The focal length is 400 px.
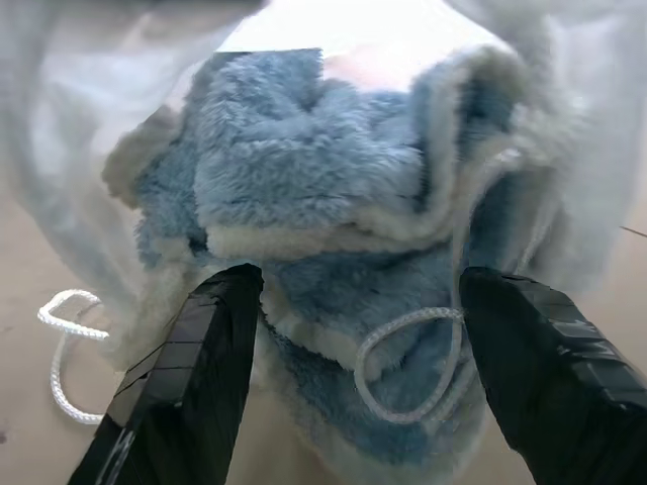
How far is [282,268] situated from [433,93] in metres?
0.05

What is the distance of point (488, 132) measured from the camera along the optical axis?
0.273ft

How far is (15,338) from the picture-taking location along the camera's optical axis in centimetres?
14.8

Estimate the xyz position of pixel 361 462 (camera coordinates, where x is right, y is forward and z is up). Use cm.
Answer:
(1.1, 10.0, -5.5)

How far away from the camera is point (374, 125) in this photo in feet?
0.28

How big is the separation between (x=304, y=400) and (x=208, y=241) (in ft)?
0.15

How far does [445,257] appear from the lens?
0.09 meters

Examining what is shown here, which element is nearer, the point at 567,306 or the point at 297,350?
the point at 567,306

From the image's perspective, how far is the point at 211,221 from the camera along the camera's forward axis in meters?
0.09

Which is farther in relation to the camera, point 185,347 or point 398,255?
point 398,255

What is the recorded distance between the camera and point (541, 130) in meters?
0.08

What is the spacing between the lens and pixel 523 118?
0.268 feet

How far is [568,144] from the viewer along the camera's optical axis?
84 mm

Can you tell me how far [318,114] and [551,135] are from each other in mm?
49

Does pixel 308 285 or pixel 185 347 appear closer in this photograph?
pixel 185 347

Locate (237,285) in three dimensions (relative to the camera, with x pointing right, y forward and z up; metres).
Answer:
(-0.017, 0.084, -0.009)

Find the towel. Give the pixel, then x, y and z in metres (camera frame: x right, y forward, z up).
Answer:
(334, 253), at (0.004, 0.091, -0.002)
